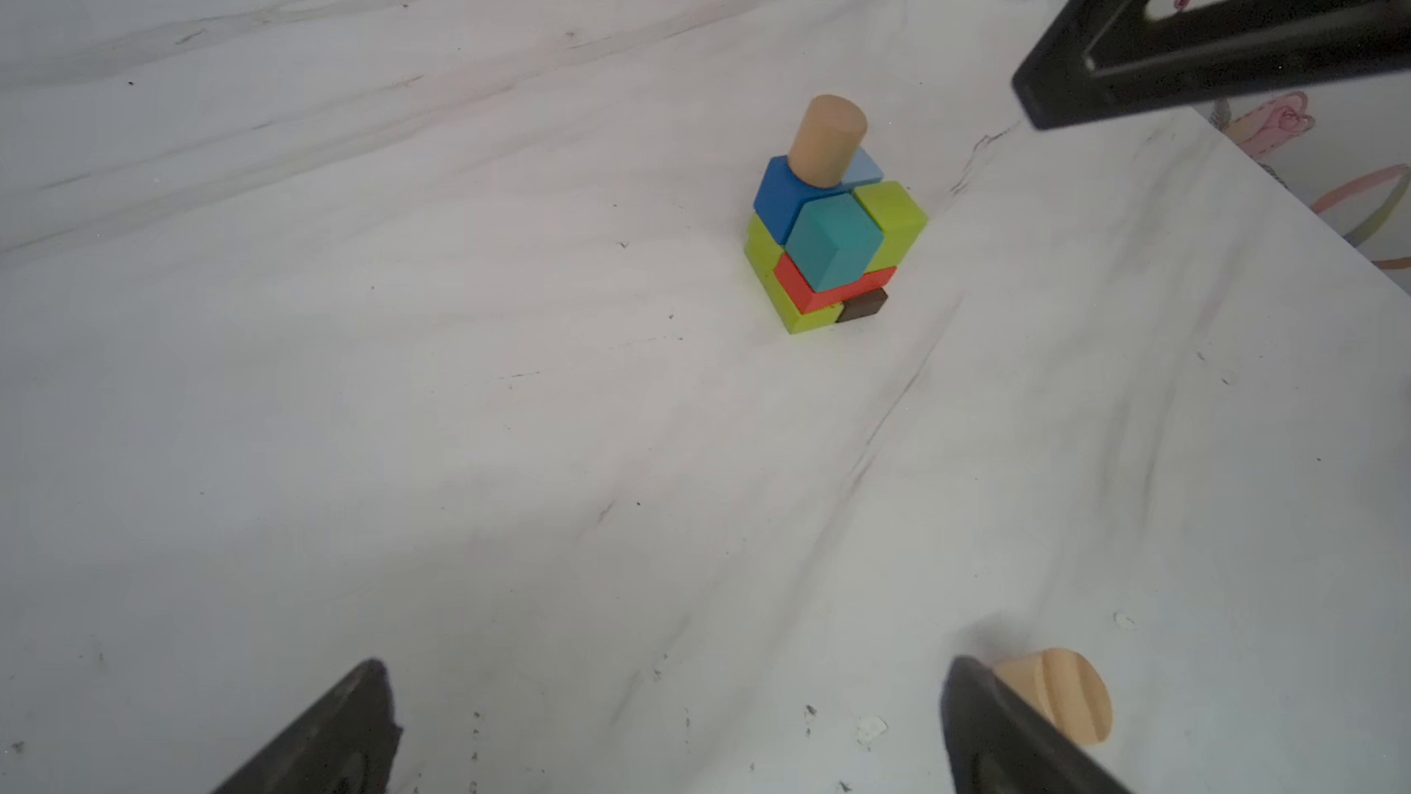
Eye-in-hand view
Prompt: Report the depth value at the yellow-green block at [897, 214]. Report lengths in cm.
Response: 28.2 cm.

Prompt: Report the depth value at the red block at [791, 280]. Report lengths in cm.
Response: 29.7 cm.

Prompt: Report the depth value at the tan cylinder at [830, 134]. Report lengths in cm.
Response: 25.9 cm.

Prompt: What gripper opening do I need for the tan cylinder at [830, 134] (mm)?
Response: 28 mm.

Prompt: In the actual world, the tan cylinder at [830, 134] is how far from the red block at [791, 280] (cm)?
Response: 6.9 cm.

